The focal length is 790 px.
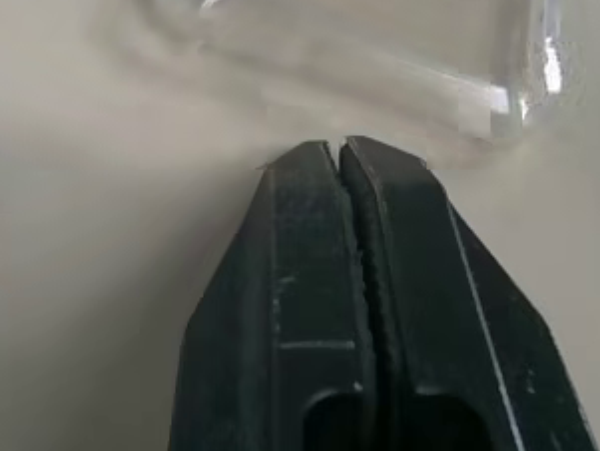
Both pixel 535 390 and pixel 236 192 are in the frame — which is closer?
pixel 535 390

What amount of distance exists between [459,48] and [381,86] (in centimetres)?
1.5

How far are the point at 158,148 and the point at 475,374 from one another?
0.054 meters

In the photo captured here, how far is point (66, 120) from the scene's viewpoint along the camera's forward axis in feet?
0.323

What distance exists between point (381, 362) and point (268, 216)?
0.019m

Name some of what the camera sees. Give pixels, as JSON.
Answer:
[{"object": "clear plastic phone case", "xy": [325, 48]}]

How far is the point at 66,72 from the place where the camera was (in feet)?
0.328

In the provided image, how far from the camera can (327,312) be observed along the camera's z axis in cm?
6.5

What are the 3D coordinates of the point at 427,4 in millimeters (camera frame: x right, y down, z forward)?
(19, -33, 117)

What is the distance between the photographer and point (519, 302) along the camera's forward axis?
0.070m

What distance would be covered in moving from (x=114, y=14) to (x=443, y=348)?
2.61 inches

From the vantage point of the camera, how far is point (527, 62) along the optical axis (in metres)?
0.120

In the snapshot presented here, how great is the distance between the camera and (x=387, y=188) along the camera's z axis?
3.10 inches

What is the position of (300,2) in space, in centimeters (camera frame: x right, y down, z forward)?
(0.0, -3.2, 11.1)

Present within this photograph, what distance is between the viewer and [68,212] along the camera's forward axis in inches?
3.74

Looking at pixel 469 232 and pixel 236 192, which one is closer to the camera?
pixel 469 232

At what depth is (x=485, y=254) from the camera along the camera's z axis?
0.074 meters
